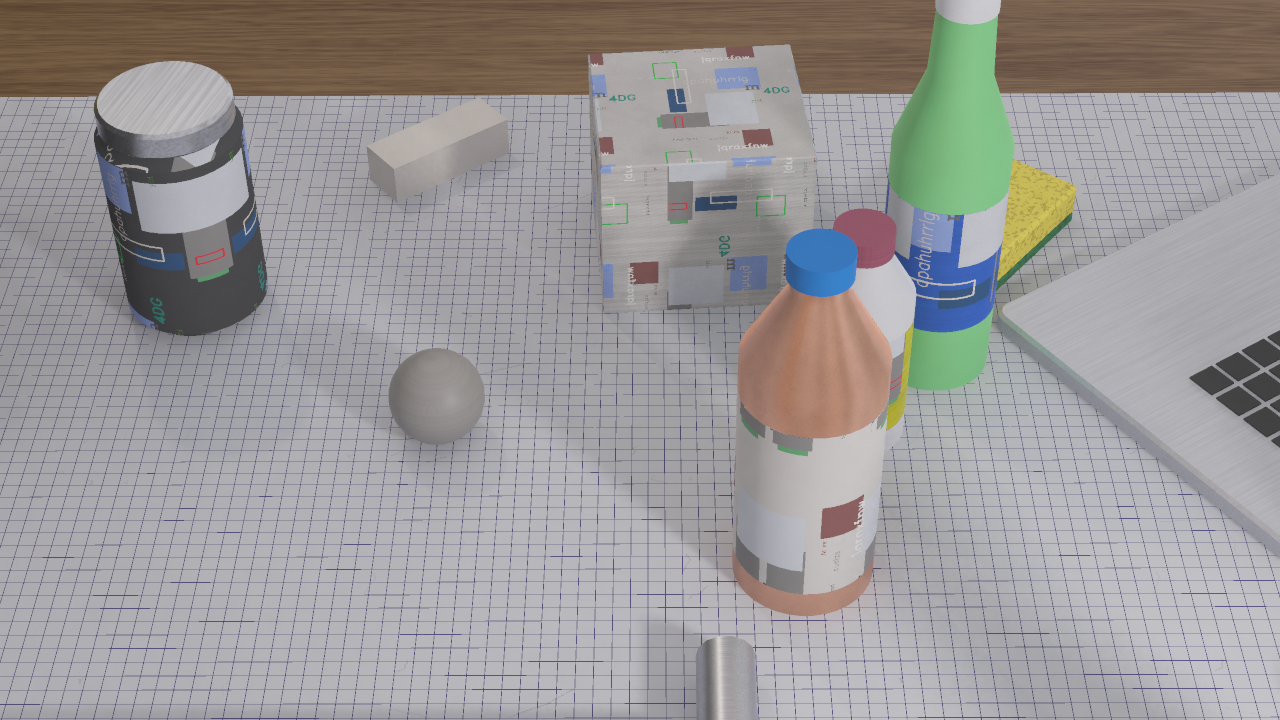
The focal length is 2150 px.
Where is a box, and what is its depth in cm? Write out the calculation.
Location: (697, 175)
Edge pixels: (698, 49), (710, 307)
Span in the image = √((710 - 698)² + (307 - 49)²) = 258 px
Physical span ≈ 14.3 cm
Depth = focal length × physical span / span in the image = 2150 × 14.3 / 258 = 119.2 cm
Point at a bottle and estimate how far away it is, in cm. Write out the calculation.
Location: (810, 435)
Edge pixels: (736, 419), (886, 425)
Span in the image = √((886 - 736)² + (425 - 419)²) = 150 px
Physical span ≈ 6.6 cm
Depth = focal length × physical span / span in the image = 2150 × 6.6 / 150 = 94.6 cm
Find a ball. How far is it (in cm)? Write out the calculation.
Location: (436, 396)
Edge pixels: (388, 396), (484, 396)
Span in the image = 484 - 388 = 96 px
Physical span ≈ 4.8 cm
Depth = focal length × physical span / span in the image = 2150 × 4.8 / 96 = 107.5 cm
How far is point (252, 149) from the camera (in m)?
1.288
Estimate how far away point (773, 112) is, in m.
1.142
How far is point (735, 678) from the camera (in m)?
0.943
